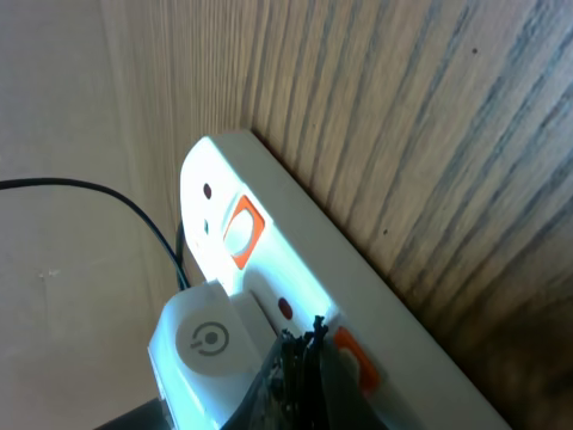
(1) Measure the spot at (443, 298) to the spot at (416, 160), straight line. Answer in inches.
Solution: 1.4
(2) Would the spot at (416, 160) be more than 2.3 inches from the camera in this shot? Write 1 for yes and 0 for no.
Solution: 1
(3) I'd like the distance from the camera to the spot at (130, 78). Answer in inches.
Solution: 12.4
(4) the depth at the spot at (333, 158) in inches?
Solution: 4.5
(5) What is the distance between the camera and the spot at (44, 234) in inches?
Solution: 18.9
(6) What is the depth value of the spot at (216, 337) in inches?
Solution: 3.9
